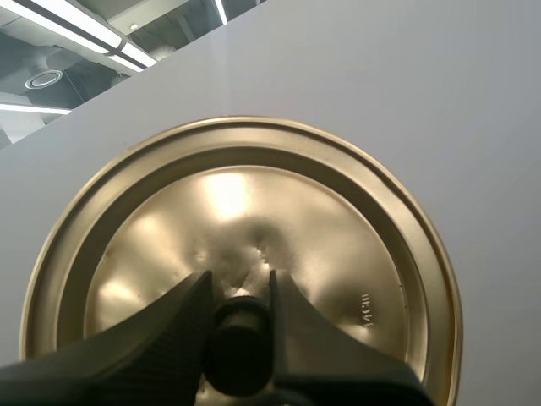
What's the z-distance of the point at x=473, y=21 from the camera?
26.3 cm.
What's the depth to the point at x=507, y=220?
24.2 cm.
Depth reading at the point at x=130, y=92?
25.7 cm.
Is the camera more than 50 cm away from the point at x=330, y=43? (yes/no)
No.
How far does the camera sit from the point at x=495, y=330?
23.2 cm.
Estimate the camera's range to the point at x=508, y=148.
24.9 cm.
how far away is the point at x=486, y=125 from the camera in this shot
25.1 cm.
